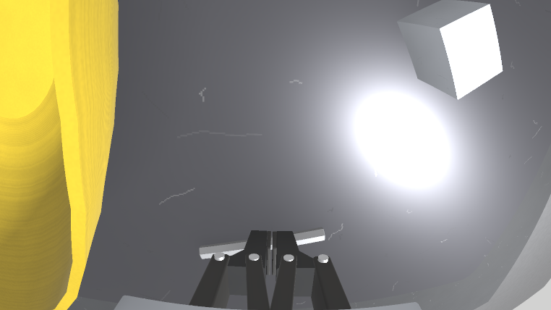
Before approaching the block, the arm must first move 7 cm to the right and 10 cm up.
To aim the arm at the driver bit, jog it 2 cm to the left and 0 cm down.
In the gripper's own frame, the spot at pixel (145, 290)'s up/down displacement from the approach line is 6 cm down.
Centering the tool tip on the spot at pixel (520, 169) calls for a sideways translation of 20 cm to the right.
